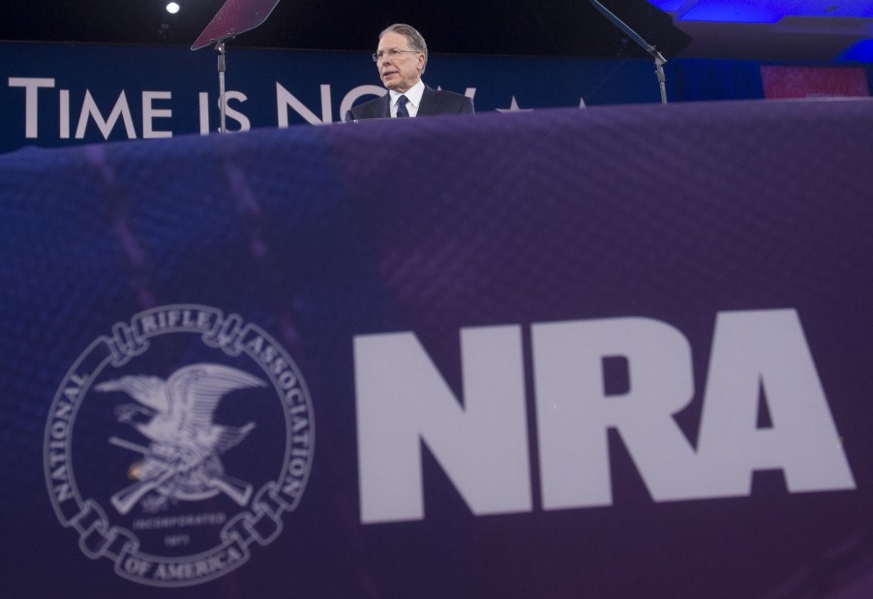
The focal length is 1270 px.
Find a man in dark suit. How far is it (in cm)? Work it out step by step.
Pixel: (406, 80)
Edge pixels: (379, 34), (429, 115)
Apparent span = √((429 − 379)² + (115 − 34)²) = 95 px
Physical span ≈ 34.2 cm
Depth = focal length × physical span / apparent span = 1270 × 34.2 / 95 = 457.2 cm
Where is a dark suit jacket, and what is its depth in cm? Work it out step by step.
Pixel: (425, 109)
Edge pixels: (346, 113), (472, 101)
Apparent span = √((472 − 346)² + (113 − 101)²) = 127 px
Physical span ≈ 45.6 cm
Depth = focal length × physical span / apparent span = 1270 × 45.6 / 127 = 456.0 cm
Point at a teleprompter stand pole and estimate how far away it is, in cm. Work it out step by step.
Pixel: (222, 86)
Edge pixels: (221, 42), (224, 133)
Apparent span = √((224 − 221)² + (133 − 42)²) = 91 px
Physical span ≈ 31.2 cm
Depth = focal length × physical span / apparent span = 1270 × 31.2 / 91 = 435.4 cm
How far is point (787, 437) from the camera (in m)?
2.467
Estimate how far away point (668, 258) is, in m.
2.505
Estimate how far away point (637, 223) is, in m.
2.515
